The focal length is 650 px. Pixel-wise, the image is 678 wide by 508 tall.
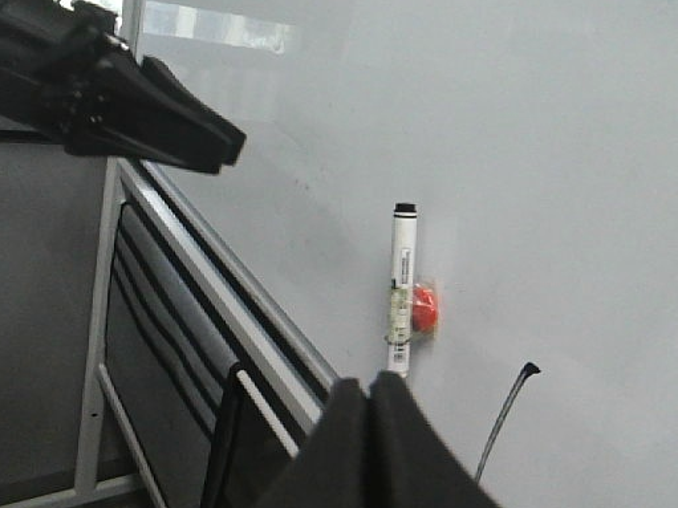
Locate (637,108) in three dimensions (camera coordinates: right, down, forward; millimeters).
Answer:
(137, -67, 292)

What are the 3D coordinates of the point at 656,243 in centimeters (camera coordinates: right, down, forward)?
(14.4, -0.5, 28.9)

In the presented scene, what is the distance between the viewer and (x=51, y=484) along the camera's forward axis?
3.850ft

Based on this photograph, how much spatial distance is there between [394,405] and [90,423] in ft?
3.799

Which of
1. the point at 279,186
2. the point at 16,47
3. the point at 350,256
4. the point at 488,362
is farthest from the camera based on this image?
the point at 279,186

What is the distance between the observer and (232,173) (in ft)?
2.116

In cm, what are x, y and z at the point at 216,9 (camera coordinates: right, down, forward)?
(-12.1, -24.3, 65.7)

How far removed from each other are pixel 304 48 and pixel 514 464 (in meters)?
0.353

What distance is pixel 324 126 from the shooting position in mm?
509

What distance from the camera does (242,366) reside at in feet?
2.165

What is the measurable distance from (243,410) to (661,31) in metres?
0.531

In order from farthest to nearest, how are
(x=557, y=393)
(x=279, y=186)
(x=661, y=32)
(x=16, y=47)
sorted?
(x=279, y=186), (x=557, y=393), (x=16, y=47), (x=661, y=32)

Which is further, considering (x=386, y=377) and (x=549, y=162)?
(x=549, y=162)

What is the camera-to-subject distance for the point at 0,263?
3.102 ft

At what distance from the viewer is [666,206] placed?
0.283 meters

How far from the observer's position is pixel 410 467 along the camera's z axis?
0.081 meters

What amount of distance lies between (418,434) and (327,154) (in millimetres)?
431

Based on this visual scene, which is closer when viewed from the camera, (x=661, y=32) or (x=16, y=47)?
(x=661, y=32)

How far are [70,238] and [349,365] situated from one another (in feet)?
2.067

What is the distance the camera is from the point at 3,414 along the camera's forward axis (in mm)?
1062

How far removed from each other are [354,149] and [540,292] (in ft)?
0.629

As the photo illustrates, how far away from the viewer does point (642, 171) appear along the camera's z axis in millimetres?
291

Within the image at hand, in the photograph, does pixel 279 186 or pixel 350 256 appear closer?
pixel 350 256
